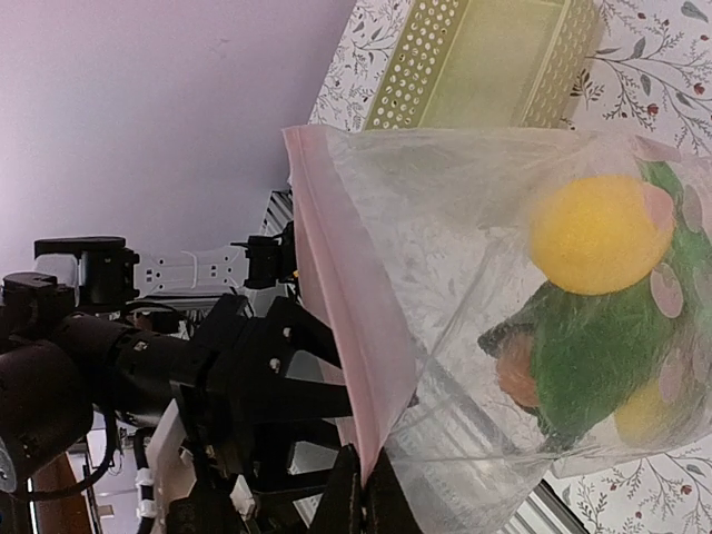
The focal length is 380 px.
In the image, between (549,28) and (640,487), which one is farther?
(549,28)

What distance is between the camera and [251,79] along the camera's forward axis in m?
0.65

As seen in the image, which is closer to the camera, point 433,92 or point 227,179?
point 433,92

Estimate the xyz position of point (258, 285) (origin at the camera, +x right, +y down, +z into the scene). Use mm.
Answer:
(-163, 34, 610)

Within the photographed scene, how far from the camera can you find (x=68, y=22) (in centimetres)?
40.7

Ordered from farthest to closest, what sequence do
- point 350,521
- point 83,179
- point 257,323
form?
point 83,179, point 257,323, point 350,521

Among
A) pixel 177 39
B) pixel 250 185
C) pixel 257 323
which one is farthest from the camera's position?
pixel 250 185

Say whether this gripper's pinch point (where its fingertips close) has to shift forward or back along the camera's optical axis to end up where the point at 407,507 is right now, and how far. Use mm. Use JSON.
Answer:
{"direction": "back", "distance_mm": 30}

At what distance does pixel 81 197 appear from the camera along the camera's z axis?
0.60 meters

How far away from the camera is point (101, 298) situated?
39.4 centimetres

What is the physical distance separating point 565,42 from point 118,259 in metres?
0.54

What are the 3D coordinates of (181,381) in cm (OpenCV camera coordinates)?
(-7.0, 4.6, 13.5)

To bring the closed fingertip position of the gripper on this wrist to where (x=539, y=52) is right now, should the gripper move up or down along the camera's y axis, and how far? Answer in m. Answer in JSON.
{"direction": "up", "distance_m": 0.288}

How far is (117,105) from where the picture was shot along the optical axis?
0.54 m

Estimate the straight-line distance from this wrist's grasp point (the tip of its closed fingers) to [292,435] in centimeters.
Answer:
12.3

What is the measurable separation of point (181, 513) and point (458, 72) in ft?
1.66

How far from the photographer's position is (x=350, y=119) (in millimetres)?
611

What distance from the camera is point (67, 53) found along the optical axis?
0.44m

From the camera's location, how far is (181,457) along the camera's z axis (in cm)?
14.1

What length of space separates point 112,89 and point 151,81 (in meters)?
0.07

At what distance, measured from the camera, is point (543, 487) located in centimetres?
33.8

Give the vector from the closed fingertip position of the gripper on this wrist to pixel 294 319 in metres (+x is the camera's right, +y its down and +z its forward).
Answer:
(-0.031, -0.026, 0.083)

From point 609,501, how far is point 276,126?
2.699 ft

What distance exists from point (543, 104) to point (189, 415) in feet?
1.17

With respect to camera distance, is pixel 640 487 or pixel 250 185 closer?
pixel 640 487

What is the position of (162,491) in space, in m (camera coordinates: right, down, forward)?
(-0.075, 0.087, 0.115)

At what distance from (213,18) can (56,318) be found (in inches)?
23.58
